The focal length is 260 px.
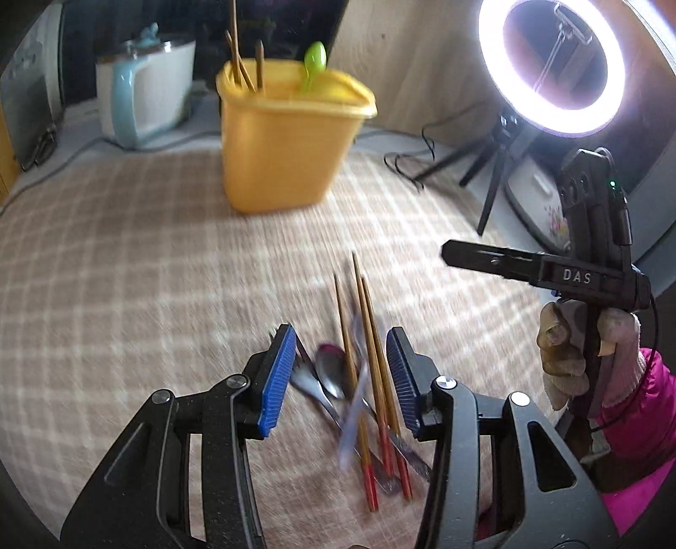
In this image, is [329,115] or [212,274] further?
[212,274]

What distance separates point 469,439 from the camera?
0.161 ft

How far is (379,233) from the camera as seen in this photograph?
317 millimetres

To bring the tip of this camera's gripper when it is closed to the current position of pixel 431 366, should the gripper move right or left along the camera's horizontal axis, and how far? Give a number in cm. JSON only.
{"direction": "right", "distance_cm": 3.4}

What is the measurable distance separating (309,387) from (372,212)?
0.231 meters

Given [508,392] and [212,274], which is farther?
[508,392]

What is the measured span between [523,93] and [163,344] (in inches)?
20.48

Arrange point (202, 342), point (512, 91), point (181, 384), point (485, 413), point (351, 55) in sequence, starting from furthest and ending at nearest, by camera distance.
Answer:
point (351, 55), point (512, 91), point (202, 342), point (181, 384), point (485, 413)

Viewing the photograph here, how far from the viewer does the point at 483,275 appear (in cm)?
34.7

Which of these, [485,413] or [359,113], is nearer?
[485,413]

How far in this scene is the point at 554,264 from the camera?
0.354 ft

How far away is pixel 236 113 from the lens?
165 millimetres

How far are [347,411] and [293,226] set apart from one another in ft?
0.635

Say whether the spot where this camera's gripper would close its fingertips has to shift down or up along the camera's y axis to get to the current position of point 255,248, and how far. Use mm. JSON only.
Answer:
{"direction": "up", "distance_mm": 53}

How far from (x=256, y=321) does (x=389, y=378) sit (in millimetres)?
128

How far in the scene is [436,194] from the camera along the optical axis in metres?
0.428

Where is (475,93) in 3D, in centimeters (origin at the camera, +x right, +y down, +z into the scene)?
(35.2, -44.8, 49.5)

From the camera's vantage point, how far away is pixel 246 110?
0.522 feet

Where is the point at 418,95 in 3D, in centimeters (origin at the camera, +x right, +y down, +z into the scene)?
(17.9, -38.7, 47.4)

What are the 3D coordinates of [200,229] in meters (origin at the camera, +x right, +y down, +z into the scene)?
(-0.142, -0.039, 0.238)

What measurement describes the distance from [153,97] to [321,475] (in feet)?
1.543

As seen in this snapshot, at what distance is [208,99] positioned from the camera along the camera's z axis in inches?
15.56

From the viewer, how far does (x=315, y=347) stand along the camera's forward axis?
0.215 meters

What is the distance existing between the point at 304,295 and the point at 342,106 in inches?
6.69

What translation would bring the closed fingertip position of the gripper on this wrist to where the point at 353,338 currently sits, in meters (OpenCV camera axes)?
(0.014, 0.030, 0.098)

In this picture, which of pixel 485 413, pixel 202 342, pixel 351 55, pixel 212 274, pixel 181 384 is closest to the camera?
pixel 485 413

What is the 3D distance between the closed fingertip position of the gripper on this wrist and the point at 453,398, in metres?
0.074
